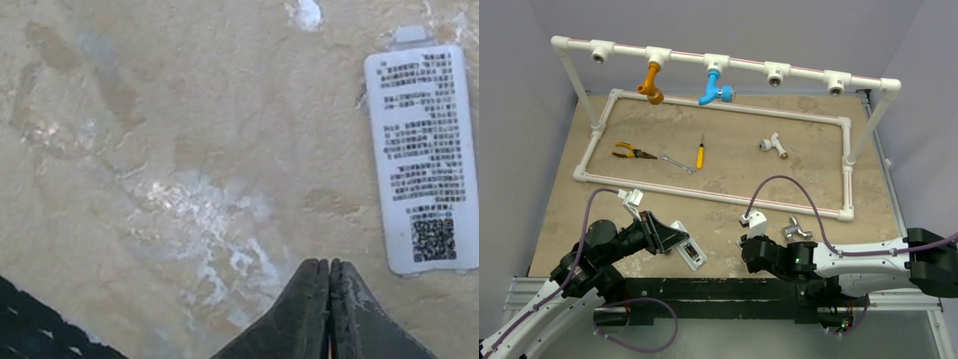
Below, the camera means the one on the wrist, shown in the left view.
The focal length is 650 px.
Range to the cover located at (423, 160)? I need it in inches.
Roughly 6.2 inches.
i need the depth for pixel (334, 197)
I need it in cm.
Around 16.8 centimeters.
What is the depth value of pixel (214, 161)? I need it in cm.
Somewhere near 17.8 centimeters.
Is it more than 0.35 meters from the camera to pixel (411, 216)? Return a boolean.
False
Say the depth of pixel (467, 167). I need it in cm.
I'd estimate 15.4 centimeters.
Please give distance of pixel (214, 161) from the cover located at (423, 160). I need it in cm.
That's roughly 5.6 centimeters.
